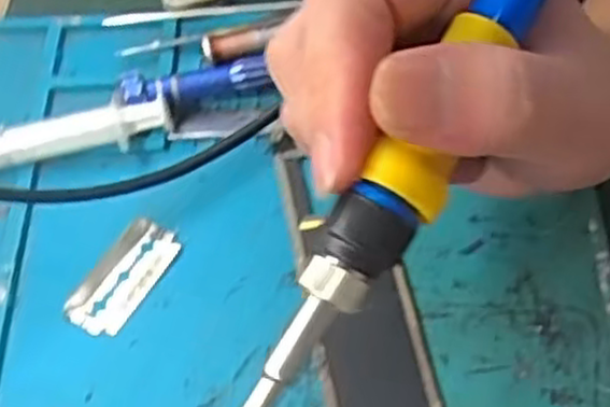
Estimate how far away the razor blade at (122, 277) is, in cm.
28.3
